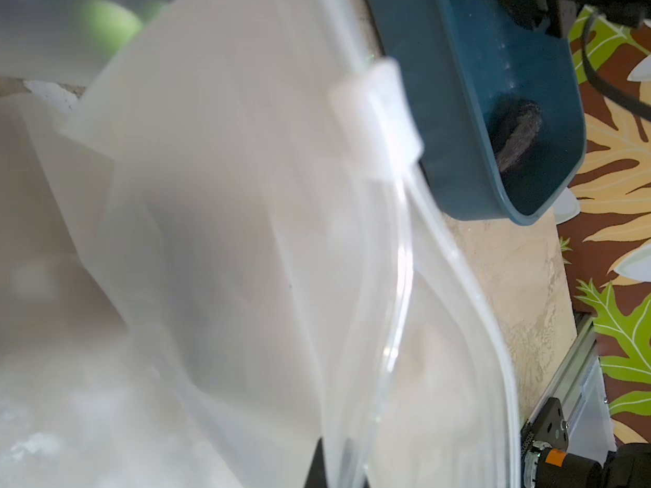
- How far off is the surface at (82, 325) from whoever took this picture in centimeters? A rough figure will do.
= 16
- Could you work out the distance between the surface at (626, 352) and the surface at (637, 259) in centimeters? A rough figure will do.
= 15
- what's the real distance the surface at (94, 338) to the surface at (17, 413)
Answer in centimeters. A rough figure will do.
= 4
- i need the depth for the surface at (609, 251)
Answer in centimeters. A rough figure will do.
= 53
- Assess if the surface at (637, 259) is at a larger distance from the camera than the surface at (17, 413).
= yep
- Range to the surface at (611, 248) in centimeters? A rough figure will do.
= 53
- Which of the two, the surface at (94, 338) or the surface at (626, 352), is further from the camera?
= surface at (626, 352)
